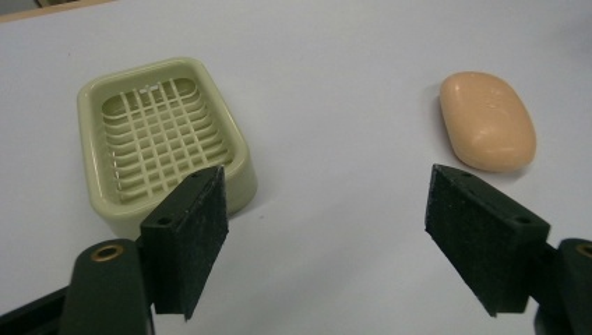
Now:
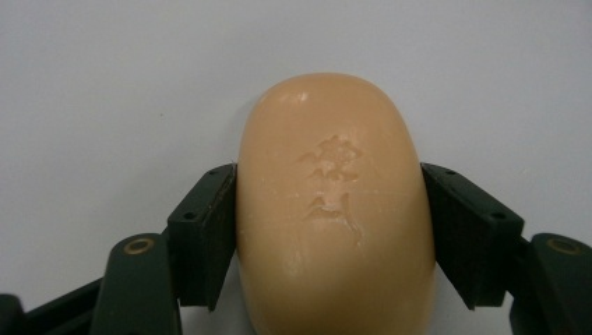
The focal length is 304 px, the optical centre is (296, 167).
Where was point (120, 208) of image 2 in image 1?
[375, 113]
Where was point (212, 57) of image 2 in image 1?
[408, 67]
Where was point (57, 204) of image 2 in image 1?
[345, 107]
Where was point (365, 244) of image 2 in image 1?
[505, 123]
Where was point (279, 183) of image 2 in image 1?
[465, 101]
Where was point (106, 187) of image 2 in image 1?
[366, 105]
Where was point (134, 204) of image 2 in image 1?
[381, 112]
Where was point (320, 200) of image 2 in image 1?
[484, 107]
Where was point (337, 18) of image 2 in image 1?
[468, 61]
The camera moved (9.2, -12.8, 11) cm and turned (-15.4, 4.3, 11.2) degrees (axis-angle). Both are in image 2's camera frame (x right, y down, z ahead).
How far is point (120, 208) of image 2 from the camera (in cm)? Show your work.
In image 1: (375, 113)
Lens distortion: small
With the camera's turn undone = (375, 113) rotated by (15.4, -4.3, -11.2) degrees = (336, 10)
Disparity in x = 336 - 120 = 216 px
Pixels from centre = 336 - 296 = 40 px
Depth = (focal length * move right - pixels from centre * move ahead) / disparity = (304 * 9.2 - 40 * 11) / 216 = (2796.8 - 440) / 216 = 2356.8 / 216 = 10.9 cm
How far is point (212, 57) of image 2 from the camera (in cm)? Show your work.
In image 1: (408, 67)
Lens distortion: small
With the camera's turn undone = (408, 67) rotated by (15.4, -4.3, -11.2) degrees = (365, -52)
Disparity in x = 365 - 212 = 153 px
Pixels from centre = 365 - 296 = 69 px
Depth = (focal length * move right - pixels from centre * move ahead) / disparity = (304 * 9.2 - 69 * 11) / 153 = (2796.8 - 759) / 153 = 2037.8 / 153 = 13.3 cm
